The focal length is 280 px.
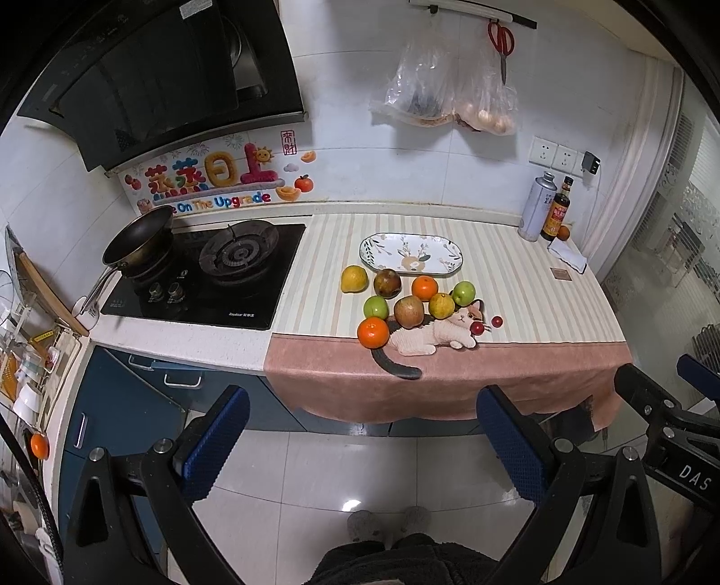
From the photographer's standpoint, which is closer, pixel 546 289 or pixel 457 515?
pixel 546 289

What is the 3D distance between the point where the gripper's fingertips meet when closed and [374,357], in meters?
0.43

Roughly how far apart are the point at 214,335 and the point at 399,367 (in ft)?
1.42

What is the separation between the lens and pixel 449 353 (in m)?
0.55

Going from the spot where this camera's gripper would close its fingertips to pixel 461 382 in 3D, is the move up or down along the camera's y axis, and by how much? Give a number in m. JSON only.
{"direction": "down", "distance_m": 0.122}

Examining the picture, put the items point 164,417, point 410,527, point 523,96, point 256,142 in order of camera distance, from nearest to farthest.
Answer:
point 523,96 < point 256,142 < point 410,527 < point 164,417

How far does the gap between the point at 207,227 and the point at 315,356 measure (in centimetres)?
70.1

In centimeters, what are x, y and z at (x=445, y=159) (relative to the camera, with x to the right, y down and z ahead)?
(24.7, -43.5, 71.4)

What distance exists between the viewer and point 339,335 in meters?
0.59

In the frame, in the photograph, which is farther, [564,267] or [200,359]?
[564,267]

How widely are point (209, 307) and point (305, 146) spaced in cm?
53.0

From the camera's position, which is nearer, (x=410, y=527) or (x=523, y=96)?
(x=523, y=96)

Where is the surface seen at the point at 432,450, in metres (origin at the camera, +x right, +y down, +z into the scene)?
(0.316, 0.651, 1.099)

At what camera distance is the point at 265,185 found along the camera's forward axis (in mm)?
812

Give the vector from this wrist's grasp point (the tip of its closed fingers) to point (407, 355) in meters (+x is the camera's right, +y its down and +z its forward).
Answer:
(0.094, 0.067, 0.425)

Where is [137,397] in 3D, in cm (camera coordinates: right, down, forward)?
(-89.1, 36.1, 78.1)

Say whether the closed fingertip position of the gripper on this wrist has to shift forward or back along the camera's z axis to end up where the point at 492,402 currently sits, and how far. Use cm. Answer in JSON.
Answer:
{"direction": "back", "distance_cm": 3.3}

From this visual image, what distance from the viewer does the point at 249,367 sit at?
0.55m

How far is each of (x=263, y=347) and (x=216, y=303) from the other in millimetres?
203

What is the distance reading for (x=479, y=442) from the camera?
3.624ft

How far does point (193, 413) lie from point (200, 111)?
1.37 m

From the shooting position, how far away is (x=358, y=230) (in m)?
0.83

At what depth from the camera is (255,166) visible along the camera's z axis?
755mm

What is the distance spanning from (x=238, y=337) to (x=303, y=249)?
321 millimetres

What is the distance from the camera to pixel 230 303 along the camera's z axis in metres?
0.65

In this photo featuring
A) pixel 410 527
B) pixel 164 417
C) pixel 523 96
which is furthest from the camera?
pixel 164 417

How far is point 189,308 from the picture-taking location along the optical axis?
642mm
